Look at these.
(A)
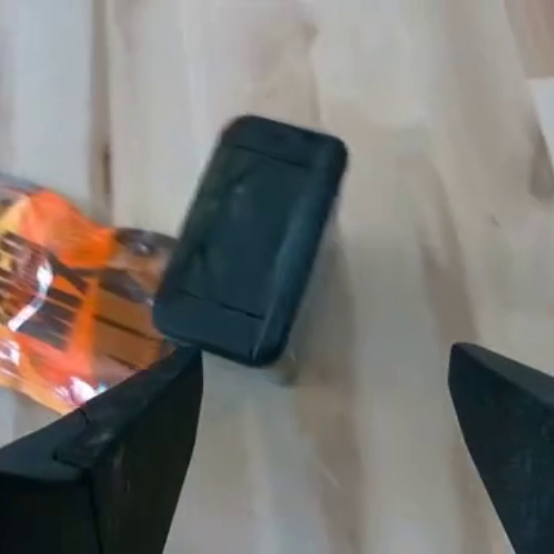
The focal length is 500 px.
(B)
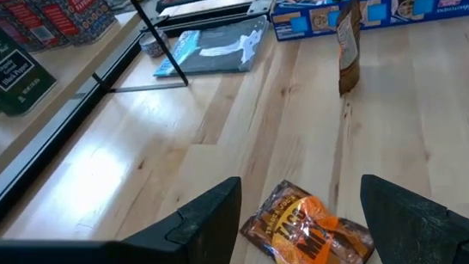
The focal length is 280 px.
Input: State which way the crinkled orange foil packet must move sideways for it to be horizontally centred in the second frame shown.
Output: Left
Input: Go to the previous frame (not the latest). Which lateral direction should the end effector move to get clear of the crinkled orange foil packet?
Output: Right
